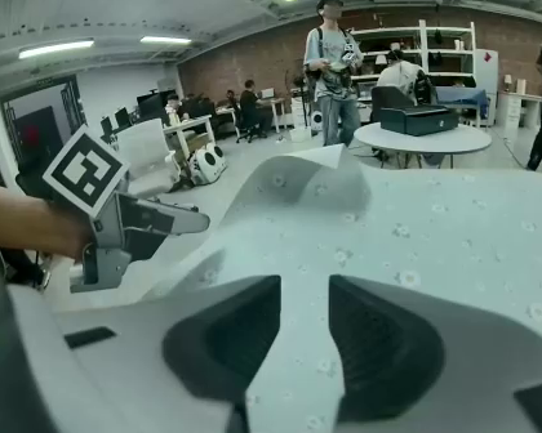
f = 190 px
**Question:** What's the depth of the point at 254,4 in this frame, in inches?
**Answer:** 89.6 inches

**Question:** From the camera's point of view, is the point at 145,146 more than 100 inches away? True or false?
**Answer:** false

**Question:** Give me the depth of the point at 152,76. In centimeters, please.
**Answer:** 426.5 centimeters

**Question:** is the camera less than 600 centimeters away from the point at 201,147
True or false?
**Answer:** true

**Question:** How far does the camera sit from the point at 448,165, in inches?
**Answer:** 58.0 inches

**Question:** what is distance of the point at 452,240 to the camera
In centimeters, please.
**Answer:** 18.6 centimeters

